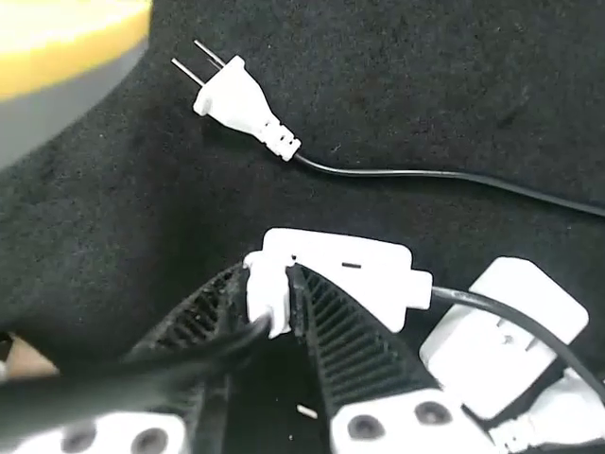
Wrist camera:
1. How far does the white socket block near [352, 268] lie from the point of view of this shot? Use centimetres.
14 centimetres.
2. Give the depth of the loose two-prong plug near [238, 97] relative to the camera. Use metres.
0.15 metres.
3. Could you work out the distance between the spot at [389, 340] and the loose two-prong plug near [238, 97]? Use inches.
4 inches.
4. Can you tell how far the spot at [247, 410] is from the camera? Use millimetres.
163 millimetres.
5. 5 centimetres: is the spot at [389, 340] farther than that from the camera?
Yes.
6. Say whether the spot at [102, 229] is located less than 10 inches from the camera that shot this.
Yes.
